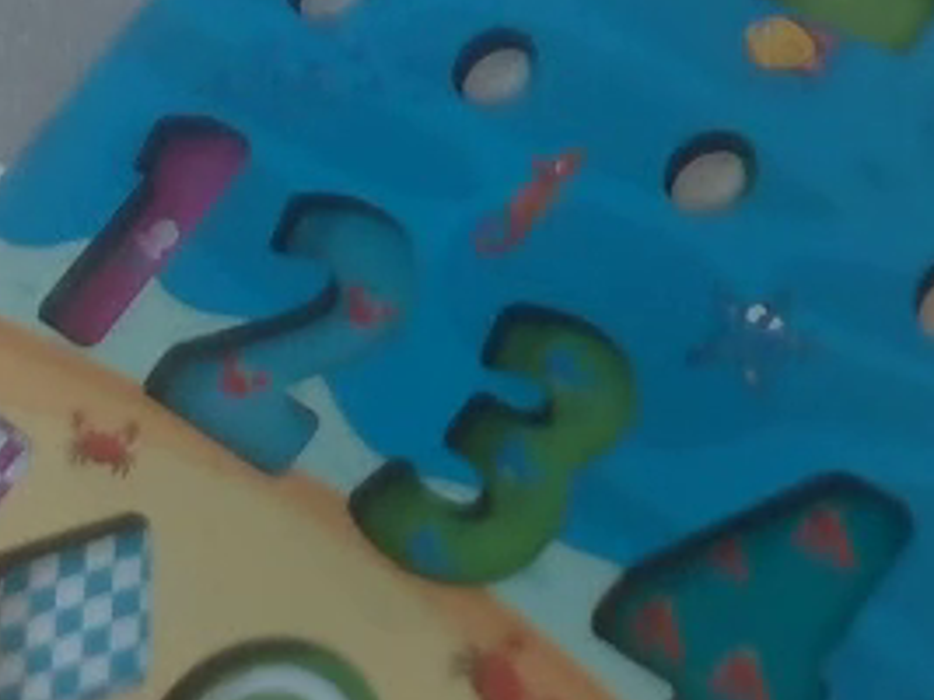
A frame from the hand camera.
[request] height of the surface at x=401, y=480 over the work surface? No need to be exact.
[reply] 0.00 metres
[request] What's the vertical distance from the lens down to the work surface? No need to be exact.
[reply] 0.23 metres
